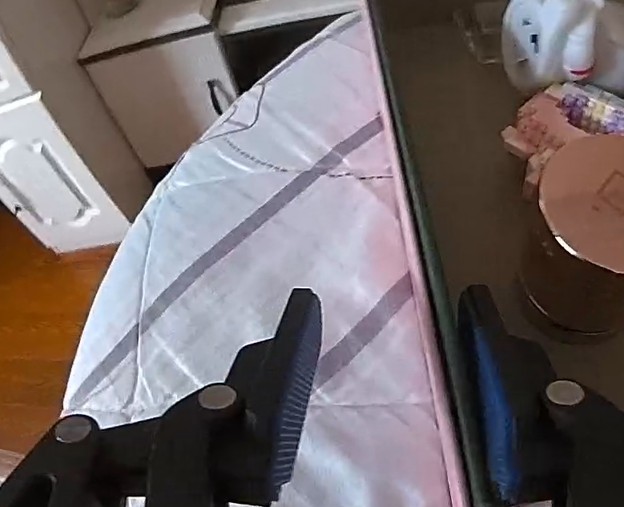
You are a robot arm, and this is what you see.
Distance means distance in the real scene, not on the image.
The direct distance between the point at (517,57) and the point at (141,95) works out to 91.4 centimetres.
Relative to the camera, the point at (33,152) is deeper than the point at (517,57) by 67.2 centimetres.
From where the picture was taken, the point at (195,333) is about 17.0 centimetres away.
As the crow flies, the point at (33,152) to the point at (25,340) is 47.8 centimetres.
The 3D distance between the point at (356,484) and the point at (195,333) comes to 7.4 centimetres.
The distance from the camera to the point at (141,95) exceeds that to the point at (356,484) by 80.4 centimetres.
